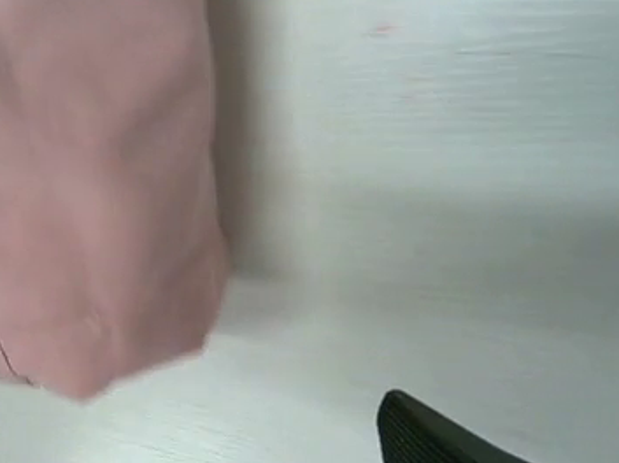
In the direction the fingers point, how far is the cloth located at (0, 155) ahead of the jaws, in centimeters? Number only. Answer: 7.8
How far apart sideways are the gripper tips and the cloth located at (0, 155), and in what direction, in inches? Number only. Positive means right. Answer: -2.1
